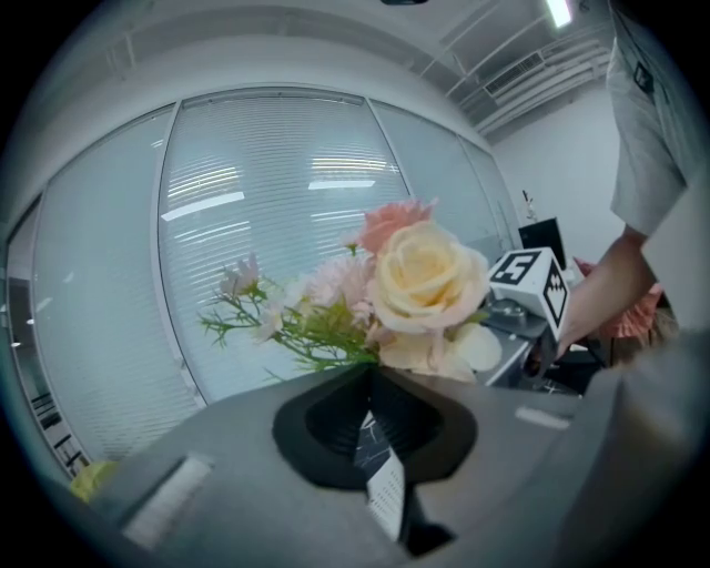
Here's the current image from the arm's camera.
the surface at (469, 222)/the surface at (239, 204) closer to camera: The surface at (239, 204)
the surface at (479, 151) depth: 144.0 centimeters
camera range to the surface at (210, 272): 42.2 centimeters
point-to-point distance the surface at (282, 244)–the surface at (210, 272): 25.5 centimeters
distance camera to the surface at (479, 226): 112.6 centimeters
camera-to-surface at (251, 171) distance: 49.8 centimeters
